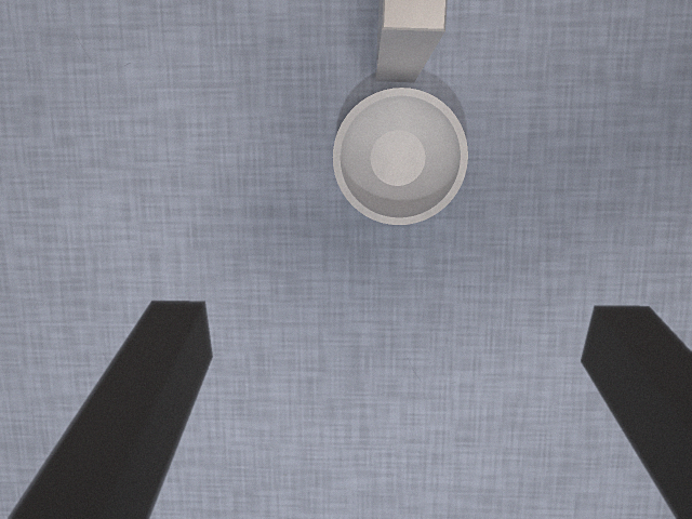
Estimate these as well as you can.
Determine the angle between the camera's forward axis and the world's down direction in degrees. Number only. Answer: 10
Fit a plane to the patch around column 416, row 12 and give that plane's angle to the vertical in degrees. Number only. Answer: 90
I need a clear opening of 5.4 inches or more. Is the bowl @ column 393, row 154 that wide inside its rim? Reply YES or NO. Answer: NO
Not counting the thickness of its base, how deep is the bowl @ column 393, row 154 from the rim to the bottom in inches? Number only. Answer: 0.9
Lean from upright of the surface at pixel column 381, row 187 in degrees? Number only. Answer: 64
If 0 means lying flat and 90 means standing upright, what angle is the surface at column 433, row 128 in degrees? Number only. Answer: 38
